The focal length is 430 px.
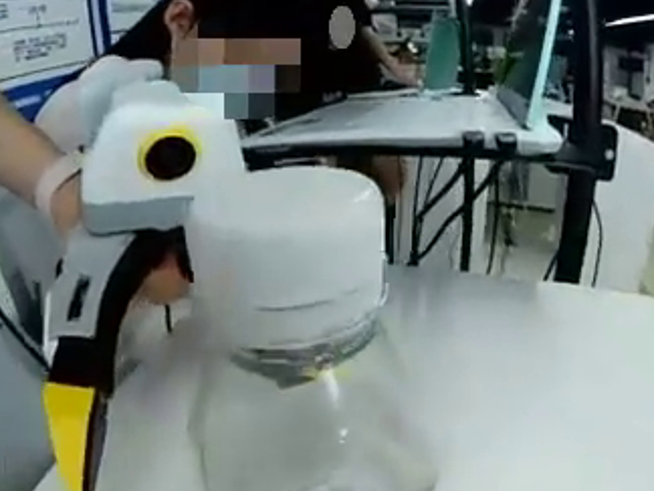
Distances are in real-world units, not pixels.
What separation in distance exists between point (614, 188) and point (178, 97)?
1760 mm

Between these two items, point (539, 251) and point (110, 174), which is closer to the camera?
point (110, 174)

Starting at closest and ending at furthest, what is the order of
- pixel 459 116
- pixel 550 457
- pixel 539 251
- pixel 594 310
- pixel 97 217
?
1. pixel 97 217
2. pixel 550 457
3. pixel 594 310
4. pixel 459 116
5. pixel 539 251

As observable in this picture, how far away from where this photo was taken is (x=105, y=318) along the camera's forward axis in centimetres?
16.4

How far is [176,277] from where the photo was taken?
0.731 feet

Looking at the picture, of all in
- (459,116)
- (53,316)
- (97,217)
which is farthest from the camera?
(459,116)

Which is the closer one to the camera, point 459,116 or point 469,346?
point 469,346

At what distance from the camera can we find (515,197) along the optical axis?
260.0 cm

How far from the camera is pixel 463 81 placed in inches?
47.96

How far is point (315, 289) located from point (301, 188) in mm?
17

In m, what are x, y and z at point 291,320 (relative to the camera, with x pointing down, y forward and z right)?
(0.011, 0.062, -0.005)

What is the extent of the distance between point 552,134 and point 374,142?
137 mm

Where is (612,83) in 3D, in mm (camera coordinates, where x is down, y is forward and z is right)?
(-2115, 4047, 3401)

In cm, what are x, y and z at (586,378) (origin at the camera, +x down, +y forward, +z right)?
(8.6, 25.6, 18.9)

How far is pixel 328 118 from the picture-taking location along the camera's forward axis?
0.430 meters

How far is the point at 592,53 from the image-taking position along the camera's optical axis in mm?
357

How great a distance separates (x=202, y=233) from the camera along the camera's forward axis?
0.063 meters

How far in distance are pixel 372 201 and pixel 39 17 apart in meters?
1.765

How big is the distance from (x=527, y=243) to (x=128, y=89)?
2.337 meters

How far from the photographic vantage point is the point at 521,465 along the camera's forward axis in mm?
198

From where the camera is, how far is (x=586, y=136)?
384 mm

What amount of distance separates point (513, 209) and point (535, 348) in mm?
2551

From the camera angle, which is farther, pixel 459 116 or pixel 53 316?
pixel 459 116
